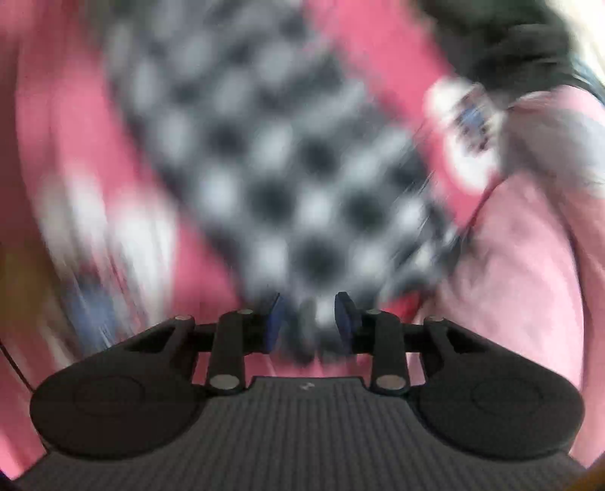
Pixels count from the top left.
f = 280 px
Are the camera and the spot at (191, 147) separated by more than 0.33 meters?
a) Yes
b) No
b) No
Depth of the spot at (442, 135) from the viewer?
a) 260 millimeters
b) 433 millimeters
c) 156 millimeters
a) 260 millimeters
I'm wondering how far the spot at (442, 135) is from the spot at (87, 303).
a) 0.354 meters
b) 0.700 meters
a) 0.354 meters
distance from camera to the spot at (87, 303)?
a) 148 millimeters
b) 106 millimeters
a) 148 millimeters
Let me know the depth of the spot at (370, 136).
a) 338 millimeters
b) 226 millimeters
b) 226 millimeters
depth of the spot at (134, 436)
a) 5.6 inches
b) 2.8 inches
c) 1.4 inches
c) 1.4 inches
